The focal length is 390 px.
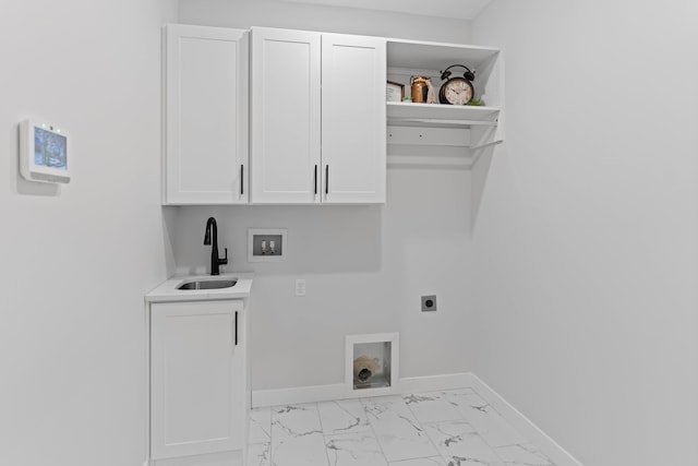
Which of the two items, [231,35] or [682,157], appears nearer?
[682,157]

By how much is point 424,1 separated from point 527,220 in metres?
1.63

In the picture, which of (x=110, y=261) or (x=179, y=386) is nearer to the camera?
(x=110, y=261)

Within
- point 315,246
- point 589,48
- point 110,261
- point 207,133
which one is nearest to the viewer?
point 110,261

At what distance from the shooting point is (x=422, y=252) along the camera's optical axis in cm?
290

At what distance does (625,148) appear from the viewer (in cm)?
168

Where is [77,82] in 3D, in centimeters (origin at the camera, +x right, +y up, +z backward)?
(-83, 46, -119)

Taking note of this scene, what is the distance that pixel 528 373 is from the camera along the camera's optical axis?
231 centimetres

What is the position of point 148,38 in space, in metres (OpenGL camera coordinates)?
(-0.98, 0.95, -1.91)

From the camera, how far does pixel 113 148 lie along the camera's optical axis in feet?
4.80

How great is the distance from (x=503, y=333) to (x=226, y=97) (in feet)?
7.42

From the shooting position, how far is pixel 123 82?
5.15 ft

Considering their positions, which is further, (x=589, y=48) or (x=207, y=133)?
(x=207, y=133)

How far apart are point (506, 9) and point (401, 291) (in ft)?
6.55

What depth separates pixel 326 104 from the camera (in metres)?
2.33

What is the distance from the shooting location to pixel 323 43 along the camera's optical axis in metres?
2.31

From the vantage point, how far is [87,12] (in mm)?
1243

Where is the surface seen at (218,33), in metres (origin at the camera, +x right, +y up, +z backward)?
(-0.73, 1.12, -2.20)

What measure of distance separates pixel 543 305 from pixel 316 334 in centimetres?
146

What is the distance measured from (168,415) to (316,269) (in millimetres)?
1243

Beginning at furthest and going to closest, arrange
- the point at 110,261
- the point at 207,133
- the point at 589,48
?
the point at 207,133 > the point at 589,48 > the point at 110,261

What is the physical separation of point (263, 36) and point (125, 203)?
1260 mm

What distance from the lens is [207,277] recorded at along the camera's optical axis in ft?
7.81
